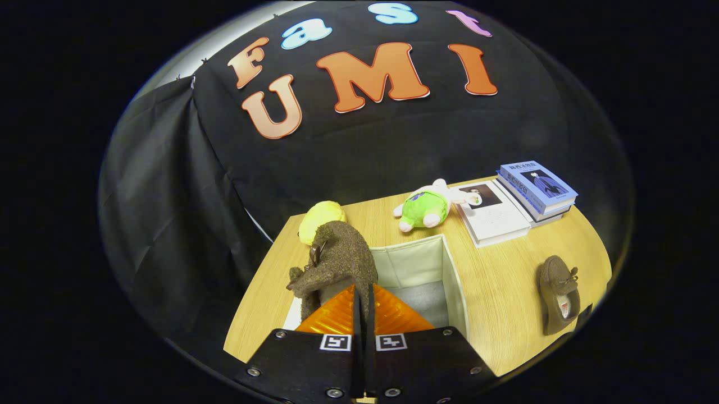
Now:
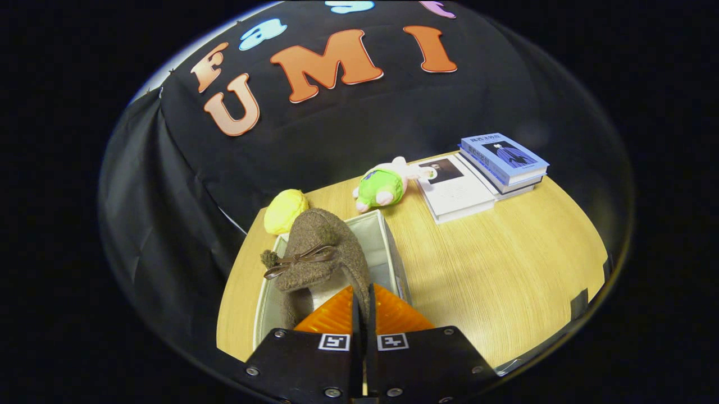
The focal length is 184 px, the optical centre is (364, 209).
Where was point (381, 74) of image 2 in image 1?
[427, 92]
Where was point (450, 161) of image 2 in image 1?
[489, 187]
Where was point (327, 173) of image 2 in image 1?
[364, 187]
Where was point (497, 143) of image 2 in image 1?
[534, 172]
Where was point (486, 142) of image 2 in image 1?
[523, 170]
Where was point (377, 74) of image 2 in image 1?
[423, 93]
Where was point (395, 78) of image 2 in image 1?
[440, 98]
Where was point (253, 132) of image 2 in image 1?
[292, 137]
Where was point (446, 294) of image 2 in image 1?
[482, 311]
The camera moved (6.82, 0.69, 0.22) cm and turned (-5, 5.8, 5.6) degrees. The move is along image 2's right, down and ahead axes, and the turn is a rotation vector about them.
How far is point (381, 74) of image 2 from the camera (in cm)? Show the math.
In image 1: (427, 92)
Lens distortion: too large to triangulate
Estimated depth: about 48.4 cm
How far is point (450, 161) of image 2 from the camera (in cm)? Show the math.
In image 1: (489, 187)
Lens distortion: too large to triangulate
Estimated depth: about 52.9 cm
